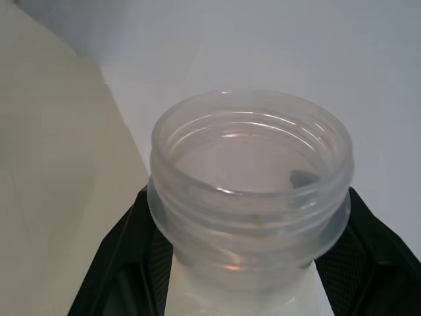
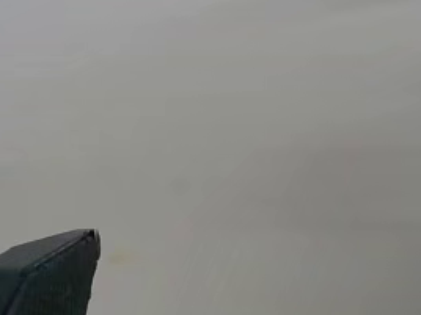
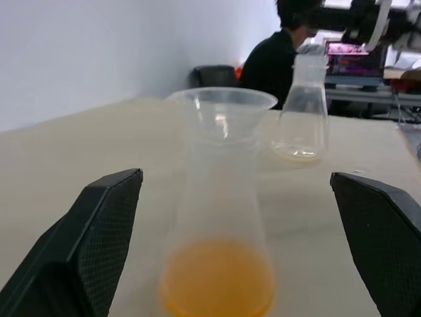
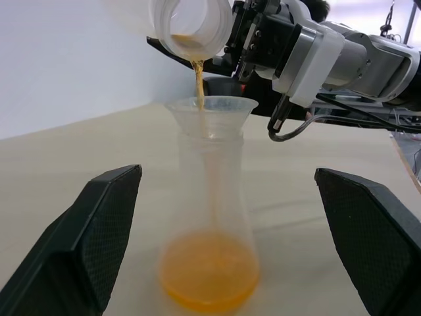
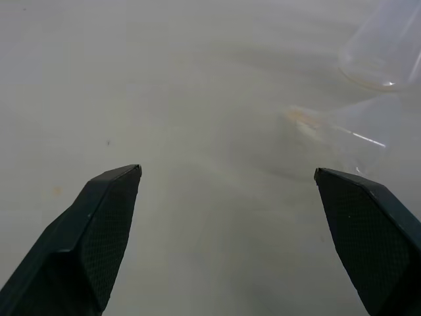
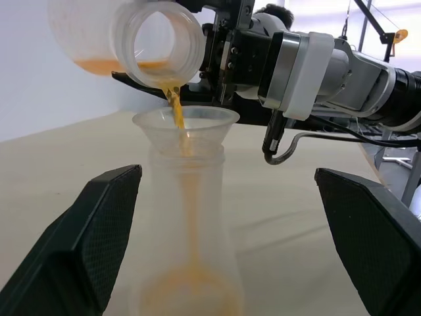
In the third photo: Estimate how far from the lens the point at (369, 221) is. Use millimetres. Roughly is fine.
76
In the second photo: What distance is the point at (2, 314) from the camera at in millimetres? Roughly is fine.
68
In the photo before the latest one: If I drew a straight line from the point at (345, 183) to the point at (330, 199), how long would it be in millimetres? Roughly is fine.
12
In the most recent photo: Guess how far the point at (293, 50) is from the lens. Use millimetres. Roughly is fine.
157
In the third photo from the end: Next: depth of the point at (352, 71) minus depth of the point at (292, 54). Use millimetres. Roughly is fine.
43
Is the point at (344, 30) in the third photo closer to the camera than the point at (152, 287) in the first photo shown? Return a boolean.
false
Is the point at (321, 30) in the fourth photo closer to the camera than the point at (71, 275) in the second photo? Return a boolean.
false
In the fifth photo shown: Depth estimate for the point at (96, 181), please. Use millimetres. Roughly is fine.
73
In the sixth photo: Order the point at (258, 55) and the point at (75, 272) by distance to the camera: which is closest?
point at (75, 272)
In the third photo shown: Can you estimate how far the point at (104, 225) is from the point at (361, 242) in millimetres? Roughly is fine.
71
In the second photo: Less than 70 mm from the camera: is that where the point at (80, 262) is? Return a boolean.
false
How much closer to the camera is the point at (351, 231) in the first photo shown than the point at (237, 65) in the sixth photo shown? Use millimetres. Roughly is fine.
106
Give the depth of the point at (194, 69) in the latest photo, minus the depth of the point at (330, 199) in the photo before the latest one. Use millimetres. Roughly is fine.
78
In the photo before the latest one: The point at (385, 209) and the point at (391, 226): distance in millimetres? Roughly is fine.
5
